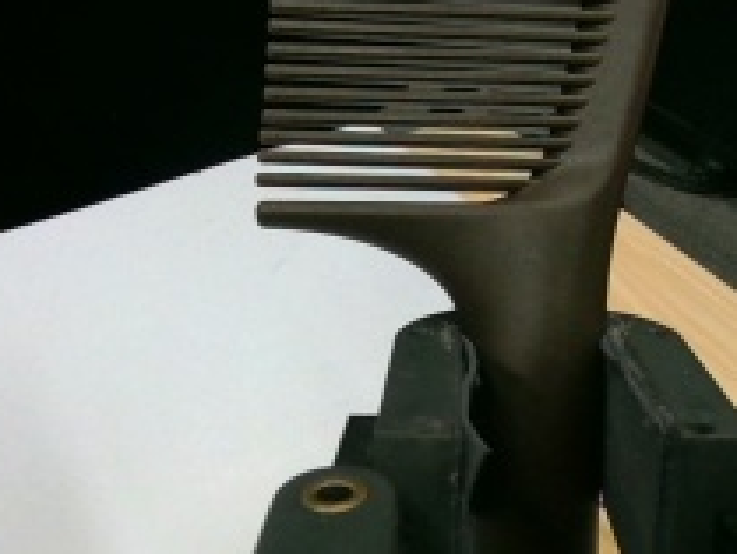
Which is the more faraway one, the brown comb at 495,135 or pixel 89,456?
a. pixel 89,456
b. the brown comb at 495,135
a.
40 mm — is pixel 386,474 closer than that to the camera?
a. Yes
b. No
b.
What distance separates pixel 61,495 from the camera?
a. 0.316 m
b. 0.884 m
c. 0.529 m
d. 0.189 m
a.
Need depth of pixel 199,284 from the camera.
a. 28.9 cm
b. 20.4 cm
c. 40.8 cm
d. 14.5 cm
c.
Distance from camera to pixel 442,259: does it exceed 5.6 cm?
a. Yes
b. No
a.
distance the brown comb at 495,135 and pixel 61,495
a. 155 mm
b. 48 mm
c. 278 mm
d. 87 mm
c.
